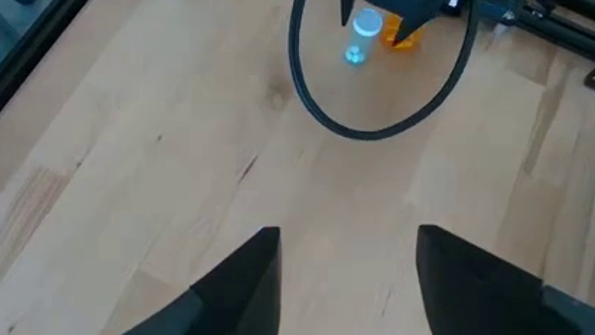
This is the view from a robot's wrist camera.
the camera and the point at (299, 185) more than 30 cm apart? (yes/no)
Yes.
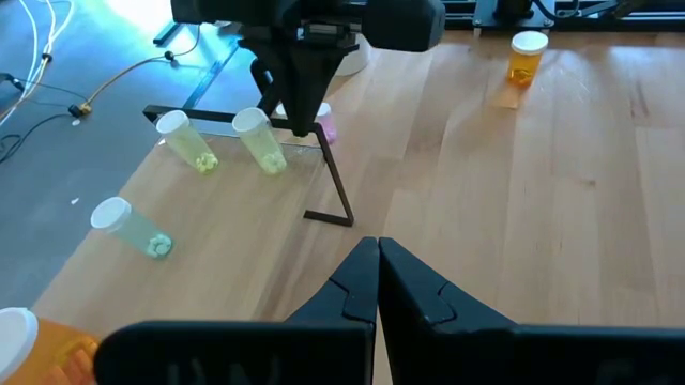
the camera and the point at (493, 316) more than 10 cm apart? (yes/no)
No.
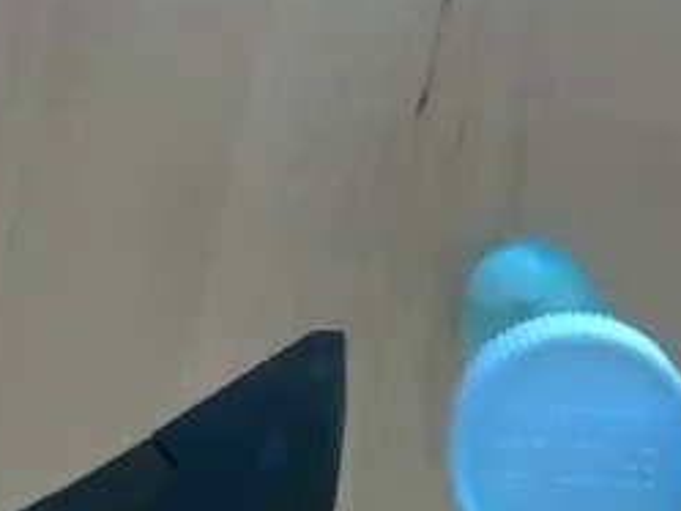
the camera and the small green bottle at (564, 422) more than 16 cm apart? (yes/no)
No.
